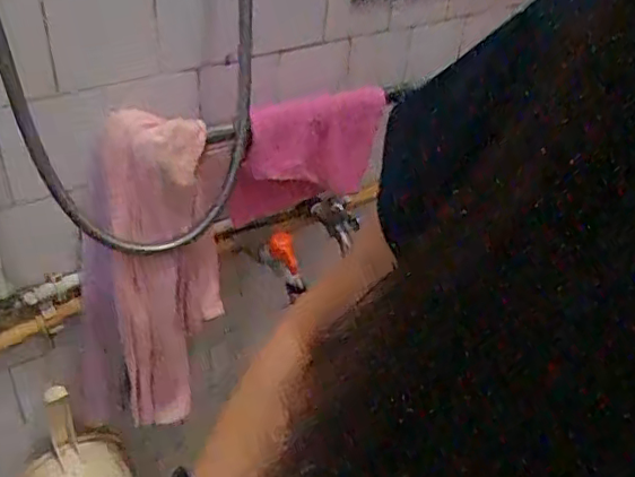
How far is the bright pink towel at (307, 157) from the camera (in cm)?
75.3
